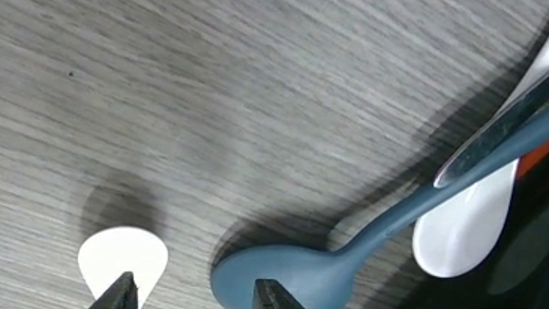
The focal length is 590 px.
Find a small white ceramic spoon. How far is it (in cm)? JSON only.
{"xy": [119, 249], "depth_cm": 16.1}
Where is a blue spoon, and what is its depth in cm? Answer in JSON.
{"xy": [320, 278], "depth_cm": 17.1}
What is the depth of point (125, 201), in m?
0.166
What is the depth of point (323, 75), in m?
0.147
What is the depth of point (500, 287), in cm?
16.9
